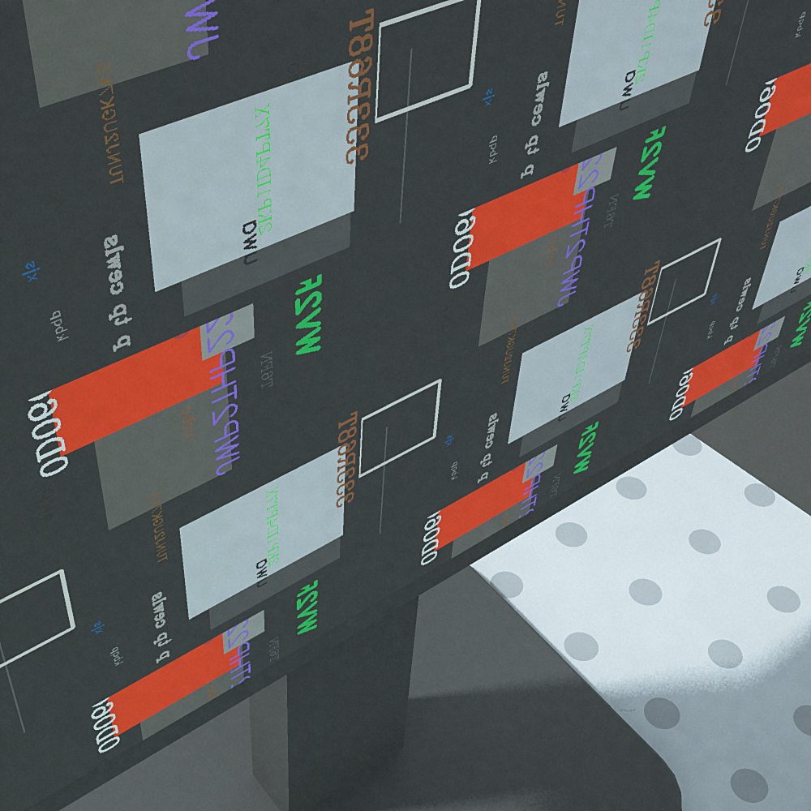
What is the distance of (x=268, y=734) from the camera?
46.8cm

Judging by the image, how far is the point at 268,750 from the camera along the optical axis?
1.560 feet

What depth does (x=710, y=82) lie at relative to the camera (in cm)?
35.4

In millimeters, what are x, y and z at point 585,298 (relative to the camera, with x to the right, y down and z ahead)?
(53, -31, 381)

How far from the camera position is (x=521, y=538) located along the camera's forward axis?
0.612m

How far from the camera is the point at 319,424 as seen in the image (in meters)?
0.334

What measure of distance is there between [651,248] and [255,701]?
0.213 metres

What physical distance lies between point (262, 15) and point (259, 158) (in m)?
0.031

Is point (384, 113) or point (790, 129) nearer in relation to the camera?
point (384, 113)

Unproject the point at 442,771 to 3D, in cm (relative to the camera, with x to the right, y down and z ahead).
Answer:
(1.5, 14.5, 51.2)

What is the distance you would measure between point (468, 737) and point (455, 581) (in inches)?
3.11

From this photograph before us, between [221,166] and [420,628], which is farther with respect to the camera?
[420,628]

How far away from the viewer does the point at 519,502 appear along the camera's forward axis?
432mm

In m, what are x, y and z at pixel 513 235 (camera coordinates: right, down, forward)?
(0.028, -0.044, 0.339)

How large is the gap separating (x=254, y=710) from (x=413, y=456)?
0.485ft

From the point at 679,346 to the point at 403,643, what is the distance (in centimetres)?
14.3

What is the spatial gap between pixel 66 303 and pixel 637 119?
0.164 m

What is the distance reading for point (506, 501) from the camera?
0.426m

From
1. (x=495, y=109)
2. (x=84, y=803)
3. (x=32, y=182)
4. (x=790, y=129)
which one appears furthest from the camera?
(x=84, y=803)

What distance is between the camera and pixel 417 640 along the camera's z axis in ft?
1.823

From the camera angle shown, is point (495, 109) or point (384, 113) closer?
point (384, 113)

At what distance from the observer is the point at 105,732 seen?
1.172 feet

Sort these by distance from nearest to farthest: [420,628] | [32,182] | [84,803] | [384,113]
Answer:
[32,182]
[384,113]
[84,803]
[420,628]
